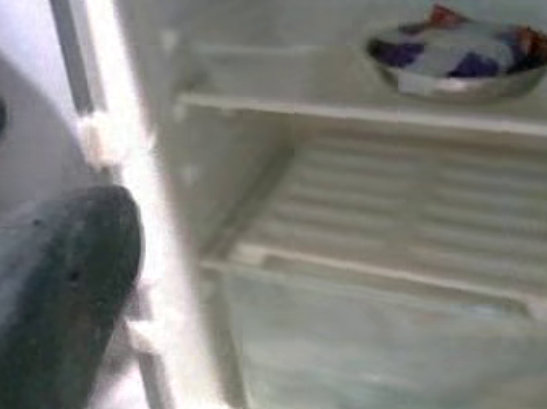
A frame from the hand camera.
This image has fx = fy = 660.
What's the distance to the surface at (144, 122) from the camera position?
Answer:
The estimated depth of the surface at (144, 122) from the camera is 520 mm.
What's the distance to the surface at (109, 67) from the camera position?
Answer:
The estimated depth of the surface at (109, 67) from the camera is 475 mm.
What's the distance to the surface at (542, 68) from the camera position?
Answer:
The estimated depth of the surface at (542, 68) from the camera is 483 mm.
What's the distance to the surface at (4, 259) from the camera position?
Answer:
The estimated depth of the surface at (4, 259) from the camera is 71 mm.
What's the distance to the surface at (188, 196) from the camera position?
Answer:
The estimated depth of the surface at (188, 196) from the camera is 602 mm.
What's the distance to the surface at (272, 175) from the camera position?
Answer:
The estimated depth of the surface at (272, 175) from the camera is 725 mm.
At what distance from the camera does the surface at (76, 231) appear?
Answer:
Measured from the camera, the surface at (76, 231) is 80 mm away.
